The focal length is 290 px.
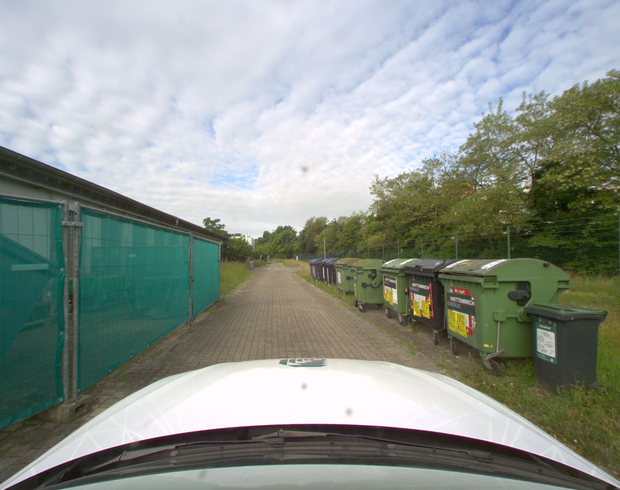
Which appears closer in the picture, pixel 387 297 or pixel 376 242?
pixel 387 297

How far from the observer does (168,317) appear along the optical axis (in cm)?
480

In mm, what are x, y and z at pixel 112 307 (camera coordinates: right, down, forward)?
(-2352, 739, 3297)

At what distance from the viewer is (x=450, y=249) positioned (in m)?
32.6

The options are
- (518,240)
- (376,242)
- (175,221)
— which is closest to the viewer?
(175,221)

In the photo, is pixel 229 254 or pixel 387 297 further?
pixel 229 254

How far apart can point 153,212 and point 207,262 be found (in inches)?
360

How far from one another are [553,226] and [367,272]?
20.2 m

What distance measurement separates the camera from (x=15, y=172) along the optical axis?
7.15 metres

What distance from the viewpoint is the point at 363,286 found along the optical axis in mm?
7835

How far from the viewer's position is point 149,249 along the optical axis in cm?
417

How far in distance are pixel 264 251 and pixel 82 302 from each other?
74647 mm

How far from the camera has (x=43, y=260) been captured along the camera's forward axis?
245 centimetres

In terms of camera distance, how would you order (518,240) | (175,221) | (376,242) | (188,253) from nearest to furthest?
1. (188,253)
2. (175,221)
3. (518,240)
4. (376,242)

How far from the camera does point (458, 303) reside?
4.18 m

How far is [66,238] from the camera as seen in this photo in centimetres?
259

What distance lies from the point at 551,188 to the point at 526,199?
66.4 inches

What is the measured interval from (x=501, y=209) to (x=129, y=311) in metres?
28.1

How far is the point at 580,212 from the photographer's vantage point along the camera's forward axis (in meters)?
19.1

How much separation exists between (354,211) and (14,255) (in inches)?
2838

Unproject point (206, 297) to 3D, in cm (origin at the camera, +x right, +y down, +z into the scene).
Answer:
(-277, 139, 751)

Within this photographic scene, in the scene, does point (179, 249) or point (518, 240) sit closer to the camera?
point (179, 249)

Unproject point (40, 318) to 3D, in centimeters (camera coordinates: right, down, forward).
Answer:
(-233, 63, 237)
